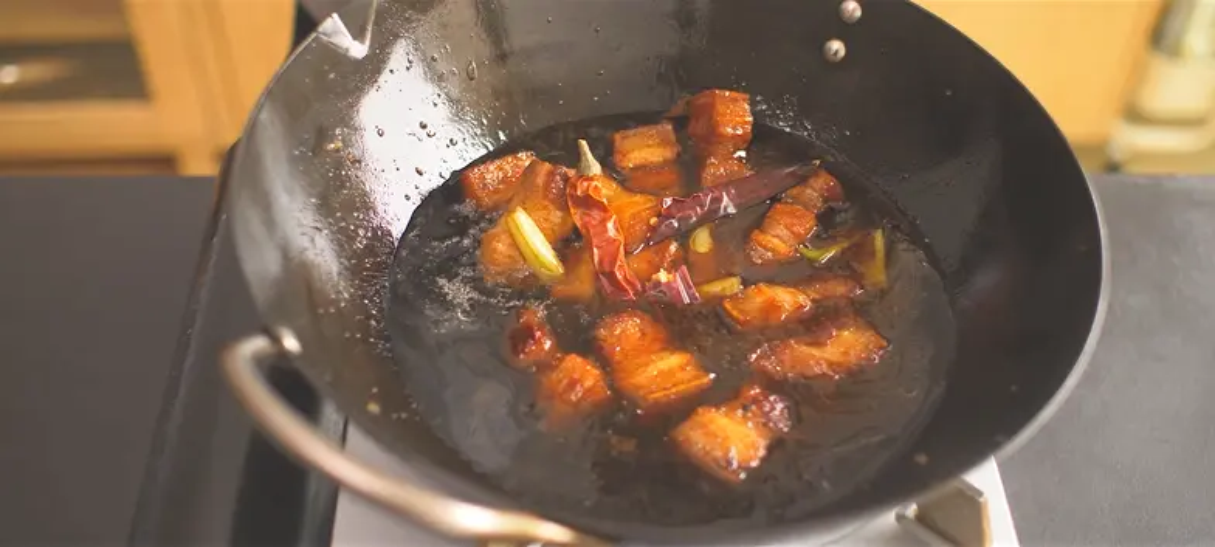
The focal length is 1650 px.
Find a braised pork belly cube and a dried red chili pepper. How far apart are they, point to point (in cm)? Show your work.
Braised pork belly cube: pixel (822, 352), depth ~ 56.8 cm
Dried red chili pepper: pixel (724, 200), depth ~ 62.8 cm
Offset in the image plane ~ 6.2 cm
Depth offset = 62.8 - 56.8 = 6.0 cm
Distance = sqrt(offset in the image plane**2 + depth offset**2) = sqrt(6.2**2 + 6.0**2) = 8.6 cm
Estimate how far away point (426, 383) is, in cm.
55.9
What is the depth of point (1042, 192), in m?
0.58
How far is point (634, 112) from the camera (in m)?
0.68
